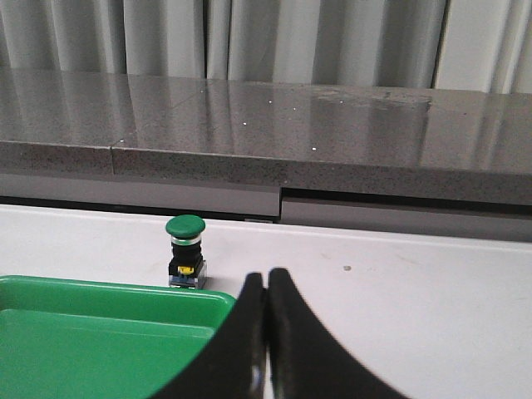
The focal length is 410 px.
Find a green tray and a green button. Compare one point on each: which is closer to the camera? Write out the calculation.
Green tray: pixel (78, 338), depth ≈ 35.9 cm
Green button: pixel (185, 226), depth ≈ 39.5 cm
Depths: 35.9 < 39.5
Closer: green tray
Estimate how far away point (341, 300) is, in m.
0.419
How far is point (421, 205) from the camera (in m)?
0.538
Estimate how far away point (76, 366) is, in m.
0.332
